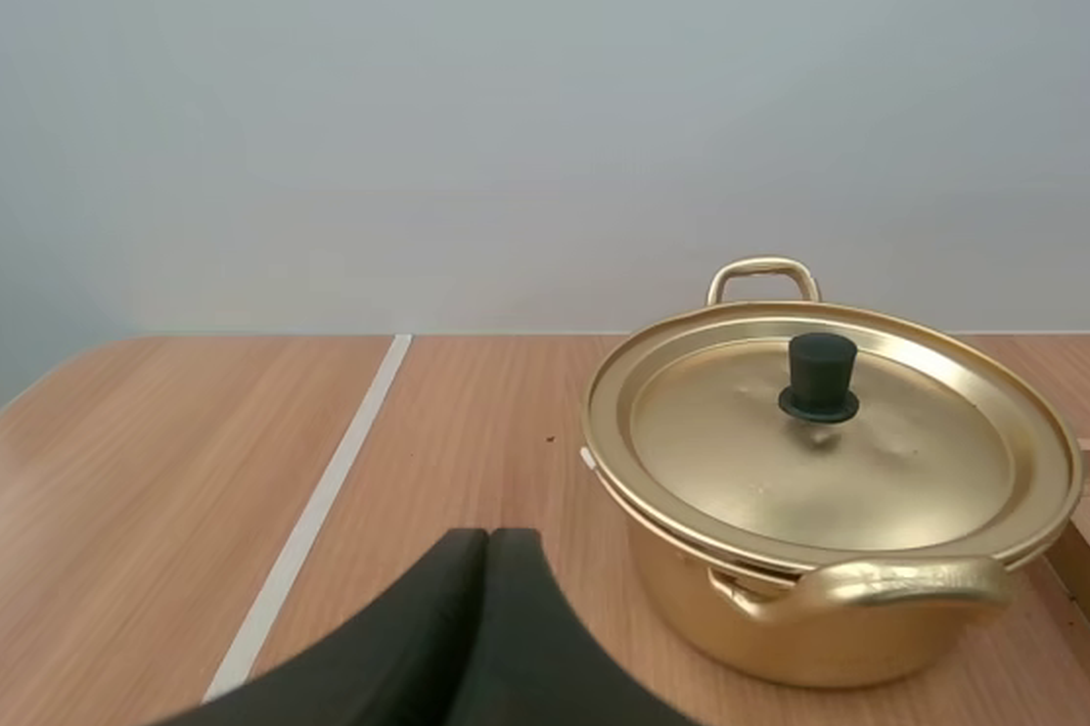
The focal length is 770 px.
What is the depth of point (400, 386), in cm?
44.7
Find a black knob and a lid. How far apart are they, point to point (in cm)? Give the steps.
Black knob: pixel (818, 396), depth ≈ 26.5 cm
Lid: pixel (797, 439), depth ≈ 25.8 cm
Offset across the image ≈ 1.7 cm
Depth offset = 26.5 - 25.8 = 0.7 cm
Total distance = √(offset across the image² + depth offset²) = √(1.7² + 0.7²) = 1.8 cm
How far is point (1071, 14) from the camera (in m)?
0.376
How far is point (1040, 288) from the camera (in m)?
0.460
